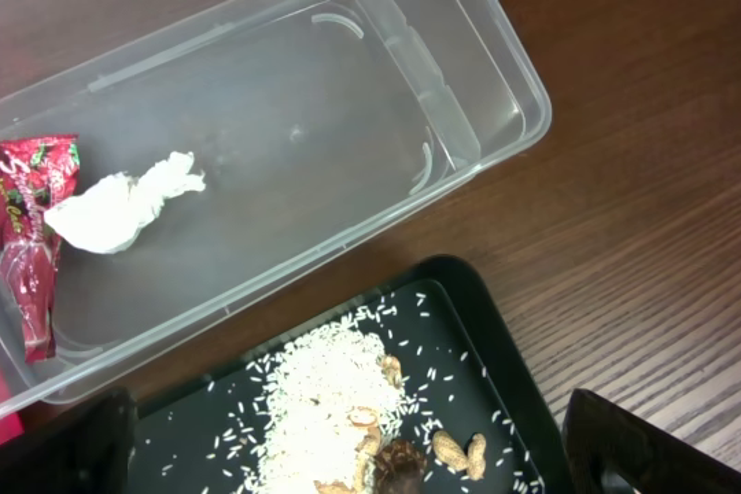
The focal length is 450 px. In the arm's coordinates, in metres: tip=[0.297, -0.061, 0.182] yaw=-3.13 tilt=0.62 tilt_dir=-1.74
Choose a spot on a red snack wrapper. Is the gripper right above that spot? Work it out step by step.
Red snack wrapper: at (26, 225)
Going straight down, the gripper lands at: (311, 355)
Error right in the picture ~ -0.172 m
Error up in the picture ~ 0.075 m
Picture right, in the arm's axes = (cos(yaw), sin(yaw)) = (cos(-3.13), sin(-3.13)) = (-1.000, -0.012)
Picture up, in the arm's axes = (-sin(yaw), cos(yaw)) = (0.012, -1.000)
Move = error right * picture right + error up * picture up = -0.172 * (-1.000, -0.012) + 0.075 * (0.012, -1.000) = (0.173, -0.073) m
Goal = tip + move = (0.297, -0.061) + (0.173, -0.073) = (0.470, -0.134) m
Distance to move = sqrt(0.173**2 + (-0.073)**2) = 0.188 m
Lined up (within 0.02 m)? 0.188 >= 0.02, so no
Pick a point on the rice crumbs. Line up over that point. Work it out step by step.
Rice crumbs: at (320, 398)
Going straight down, the gripper lands at: (311, 355)
Error right in the picture ~ 0.007 m
Error up in the picture ~ -0.026 m
Picture right, in the arm's axes = (cos(yaw), sin(yaw)) = (cos(-3.13), sin(-3.13)) = (-1.000, -0.012)
Picture up, in the arm's axes = (-sin(yaw), cos(yaw)) = (0.012, -1.000)
Move = error right * picture right + error up * picture up = 0.007 * (-1.000, -0.012) + (-0.026) * (0.012, -1.000) = (-0.007, 0.026) m
Goal = tip + move = (0.297, -0.061) + (-0.007, 0.026) = (0.290, -0.035) m
Distance to move = sqrt((-0.007)**2 + 0.026**2) = 0.027 m
Already lined up (within 0.02 m)? 0.027 >= 0.02, so no
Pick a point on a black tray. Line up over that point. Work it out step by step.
Black tray: at (498, 364)
Going straight down, the gripper lands at: (311, 355)
Error right in the picture ~ 0.115 m
Error up in the picture ~ -0.004 m
Picture right, in the arm's axes = (cos(yaw), sin(yaw)) = (cos(-3.13), sin(-3.13)) = (-1.000, -0.012)
Picture up, in the arm's axes = (-sin(yaw), cos(yaw)) = (0.012, -1.000)
Move = error right * picture right + error up * picture up = 0.115 * (-1.000, -0.012) + (-0.004) * (0.012, -1.000) = (-0.115, 0.003) m
Goal = tip + move = (0.297, -0.061) + (-0.115, 0.003) = (0.182, -0.058) m
Distance to move = sqrt((-0.115)**2 + 0.003**2) = 0.115 m
Already lined up (within 0.02 m)? 0.115 >= 0.02, so no
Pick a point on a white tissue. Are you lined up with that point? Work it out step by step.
White tissue: at (121, 207)
Going straight down, the gripper lands at: (311, 355)
Error right in the picture ~ -0.110 m
Error up in the picture ~ 0.082 m
Picture right, in the arm's axes = (cos(yaw), sin(yaw)) = (cos(-3.13), sin(-3.13)) = (-1.000, -0.012)
Picture up, in the arm's axes = (-sin(yaw), cos(yaw)) = (0.012, -1.000)
Move = error right * picture right + error up * picture up = -0.110 * (-1.000, -0.012) + 0.082 * (0.012, -1.000) = (0.111, -0.081) m
Goal = tip + move = (0.297, -0.061) + (0.111, -0.081) = (0.408, -0.142) m
Distance to move = sqrt(0.111**2 + (-0.081)**2) = 0.137 m
Lined up (within 0.02 m)? 0.137 >= 0.02, so no
